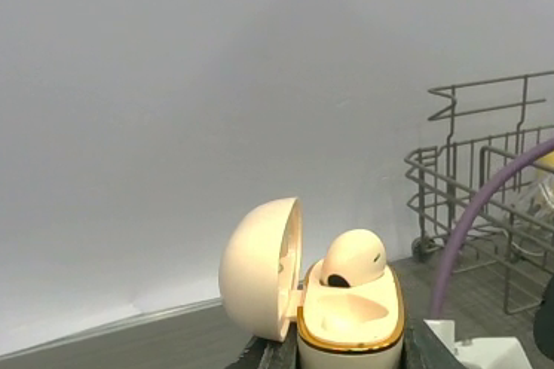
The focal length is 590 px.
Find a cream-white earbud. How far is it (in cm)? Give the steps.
Position in the image: (354, 261)
Edge pixels: (324, 258), (385, 258)
Apparent span = 385 - 324 = 61 px
Actual span ≈ 1.5 cm
Distance from the camera = focal length * actual span / apparent span = 590 * 1.5 / 61 = 14.5 cm
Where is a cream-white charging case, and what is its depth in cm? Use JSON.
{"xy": [351, 328], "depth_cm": 11.8}
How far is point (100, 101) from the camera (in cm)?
62.1
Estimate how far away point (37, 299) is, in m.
0.667
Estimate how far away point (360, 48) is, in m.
0.728
